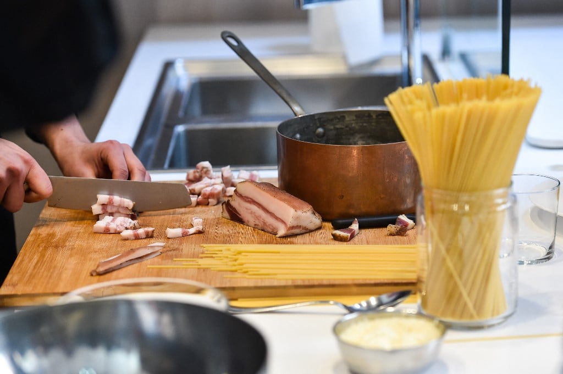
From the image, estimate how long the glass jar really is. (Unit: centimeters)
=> 12.0 cm.
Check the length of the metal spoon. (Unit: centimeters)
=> 17.5 cm.
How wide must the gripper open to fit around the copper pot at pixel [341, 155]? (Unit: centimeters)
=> 13.9 cm.
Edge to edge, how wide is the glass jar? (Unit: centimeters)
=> 8.4 cm.
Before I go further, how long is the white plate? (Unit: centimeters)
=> 14.4 cm.
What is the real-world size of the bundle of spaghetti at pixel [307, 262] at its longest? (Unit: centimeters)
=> 27.8 cm.
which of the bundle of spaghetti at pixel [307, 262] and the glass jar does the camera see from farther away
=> The bundle of spaghetti.
